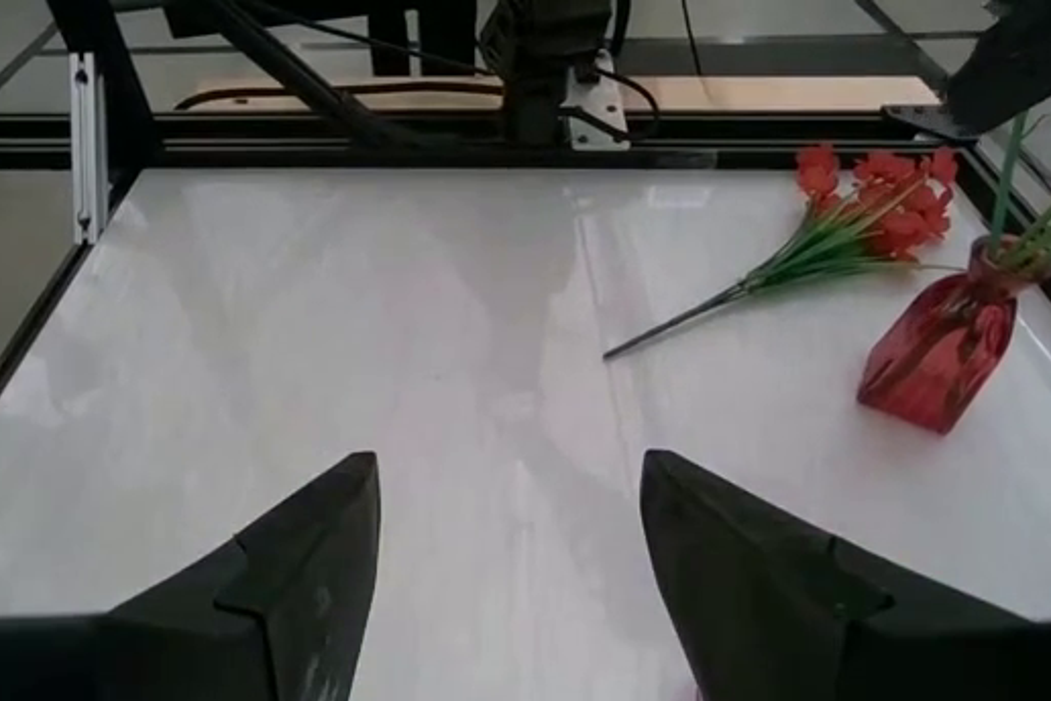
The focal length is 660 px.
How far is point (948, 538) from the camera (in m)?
0.351
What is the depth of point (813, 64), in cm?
251.9
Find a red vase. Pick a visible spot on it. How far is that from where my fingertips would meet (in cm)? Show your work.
Where the fingertips would meet: pixel (514, 482), depth ~ 10.9 cm
Red vase: pixel (933, 359), depth ~ 36.6 cm
Forward = object depth - fingertip depth = 36.6 - 10.9 = 25.7 cm
Right of the fingertips ~ 26.2 cm
Down from the fingertips ~ -2.5 cm
Distance = sqrt(forward**2 + right**2 + down**2) = sqrt(25.7**2 + 26.2**2 + (-2.5)**2) = 36.8 cm
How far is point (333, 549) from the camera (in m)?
0.075
